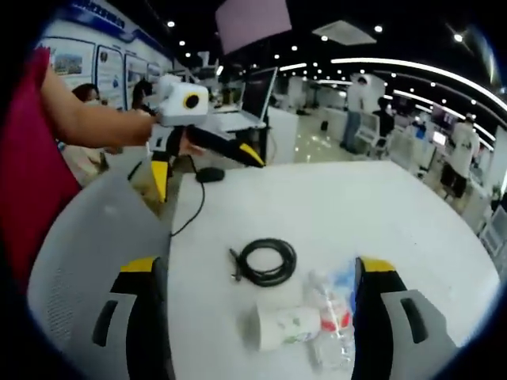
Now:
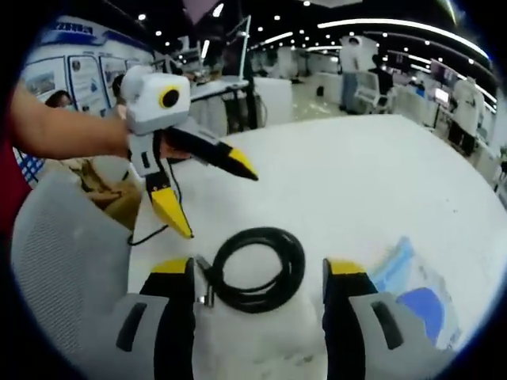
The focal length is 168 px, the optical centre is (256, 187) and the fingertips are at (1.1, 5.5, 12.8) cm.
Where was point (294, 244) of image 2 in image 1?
[291, 250]
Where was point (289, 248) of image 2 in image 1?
[288, 252]
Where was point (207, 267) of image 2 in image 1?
[237, 256]
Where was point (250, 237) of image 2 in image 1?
[263, 242]
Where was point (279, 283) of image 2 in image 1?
[280, 271]
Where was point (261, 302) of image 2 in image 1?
[269, 281]
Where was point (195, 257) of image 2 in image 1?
[229, 249]
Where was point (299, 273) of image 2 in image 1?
[292, 267]
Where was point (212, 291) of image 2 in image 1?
[240, 271]
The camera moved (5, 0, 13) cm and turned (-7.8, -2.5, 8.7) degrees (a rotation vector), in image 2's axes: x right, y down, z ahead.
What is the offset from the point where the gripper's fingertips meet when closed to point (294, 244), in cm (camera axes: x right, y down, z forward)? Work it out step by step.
Same point in image 1: (291, 250)
Lens distortion: too large to triangulate
Estimated depth ≈ 18.8 cm
Right of the camera ≈ 4.5 cm
Down from the camera ≈ 6.8 cm
Offset = (right, down, depth) − fingertips = (4.5, 6.8, 18.8) − (1.1, 5.5, 12.8) = (3.4, 1.3, 6.0) cm
Between the fingers? no
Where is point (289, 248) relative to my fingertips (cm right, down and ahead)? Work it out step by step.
Same point in image 1: (288, 252)
Lens distortion: too large to triangulate
Estimated depth ≈ 18.5 cm
Right of the camera ≈ 3.8 cm
Down from the camera ≈ 7.2 cm
Offset = (right, down, depth) − fingertips = (3.8, 7.2, 18.5) − (1.1, 5.5, 12.8) = (2.7, 1.7, 5.7) cm
Between the fingers? no
